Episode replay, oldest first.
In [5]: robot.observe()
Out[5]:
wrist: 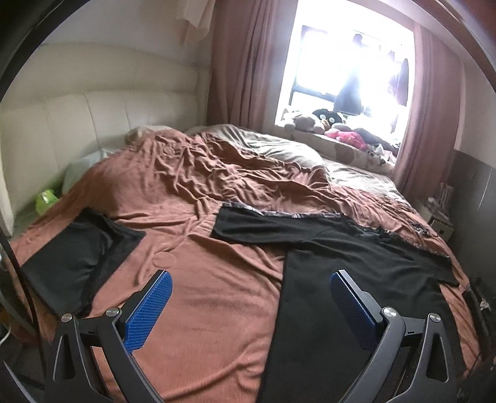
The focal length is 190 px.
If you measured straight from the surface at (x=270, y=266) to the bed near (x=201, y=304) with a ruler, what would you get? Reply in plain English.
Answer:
Straight-line distance, the surface at (x=270, y=266) to the bed near (x=201, y=304): 17.4 cm.
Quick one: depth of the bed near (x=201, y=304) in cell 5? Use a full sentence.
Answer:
From the lens, the bed near (x=201, y=304) in cell 5 is about 29.2 cm away.
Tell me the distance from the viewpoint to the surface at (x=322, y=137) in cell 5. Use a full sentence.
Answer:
The distance between the lens and the surface at (x=322, y=137) in cell 5 is 149.5 cm.
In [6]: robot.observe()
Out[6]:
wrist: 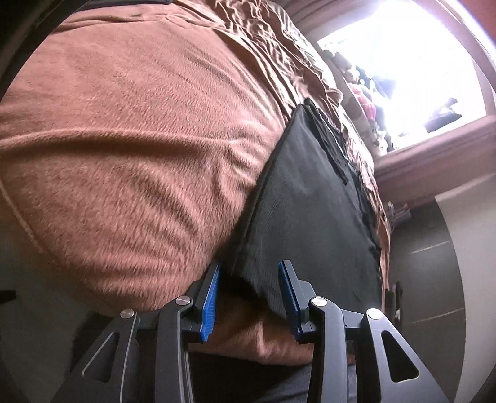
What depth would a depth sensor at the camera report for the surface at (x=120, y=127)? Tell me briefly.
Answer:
The surface at (x=120, y=127) is at a depth of 8.1 cm.
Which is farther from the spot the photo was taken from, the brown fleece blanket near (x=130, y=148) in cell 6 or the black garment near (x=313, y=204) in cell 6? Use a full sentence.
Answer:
Seen from the camera, of the brown fleece blanket near (x=130, y=148) in cell 6 and the black garment near (x=313, y=204) in cell 6 the further one is the black garment.
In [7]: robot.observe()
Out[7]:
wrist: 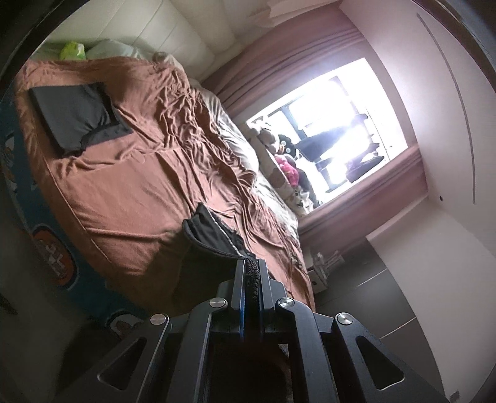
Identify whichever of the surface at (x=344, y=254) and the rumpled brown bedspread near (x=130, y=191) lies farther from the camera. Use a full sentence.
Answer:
Comparing how far the surface at (x=344, y=254) and the rumpled brown bedspread near (x=130, y=191) are from the camera, the farther is the surface at (x=344, y=254).
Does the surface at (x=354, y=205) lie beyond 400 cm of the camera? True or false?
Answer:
false
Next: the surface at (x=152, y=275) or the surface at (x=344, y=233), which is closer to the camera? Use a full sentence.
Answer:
Of the surface at (x=152, y=275) and the surface at (x=344, y=233), nearest the camera position is the surface at (x=152, y=275).
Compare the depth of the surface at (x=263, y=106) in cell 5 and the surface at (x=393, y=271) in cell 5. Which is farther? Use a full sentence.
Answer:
Of the surface at (x=263, y=106) in cell 5 and the surface at (x=393, y=271) in cell 5, the more remote from the camera is the surface at (x=263, y=106) in cell 5.
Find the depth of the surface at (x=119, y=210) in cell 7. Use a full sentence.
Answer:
The z-distance from the camera to the surface at (x=119, y=210) in cell 7 is 31.5 cm.
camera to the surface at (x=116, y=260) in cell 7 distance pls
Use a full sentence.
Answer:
Looking through the camera, the surface at (x=116, y=260) in cell 7 is about 25.6 cm away.
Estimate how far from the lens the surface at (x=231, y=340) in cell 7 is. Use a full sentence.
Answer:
The distance from the camera to the surface at (x=231, y=340) in cell 7 is 6.3 cm.
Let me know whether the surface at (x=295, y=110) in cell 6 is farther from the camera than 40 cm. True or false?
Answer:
false
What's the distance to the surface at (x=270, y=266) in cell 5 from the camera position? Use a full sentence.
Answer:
From the lens, the surface at (x=270, y=266) in cell 5 is about 40.4 cm away.
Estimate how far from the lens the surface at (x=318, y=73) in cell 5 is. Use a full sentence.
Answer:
As far as I can tell, the surface at (x=318, y=73) in cell 5 is 165.3 cm from the camera.
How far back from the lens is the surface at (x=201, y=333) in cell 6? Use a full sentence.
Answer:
From the lens, the surface at (x=201, y=333) in cell 6 is about 6.1 cm away.
